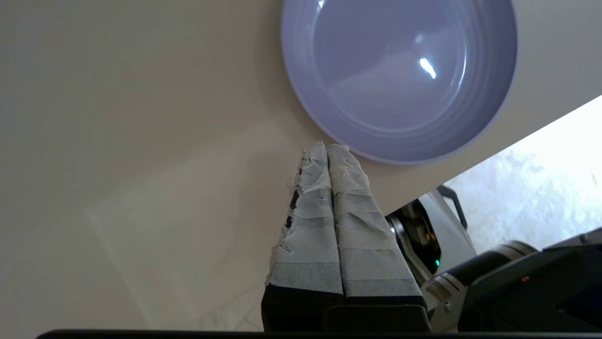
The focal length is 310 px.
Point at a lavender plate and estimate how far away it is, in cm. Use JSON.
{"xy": [400, 64], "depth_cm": 27.0}
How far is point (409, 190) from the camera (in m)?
0.276
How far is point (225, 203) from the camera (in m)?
0.257
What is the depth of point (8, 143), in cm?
23.4
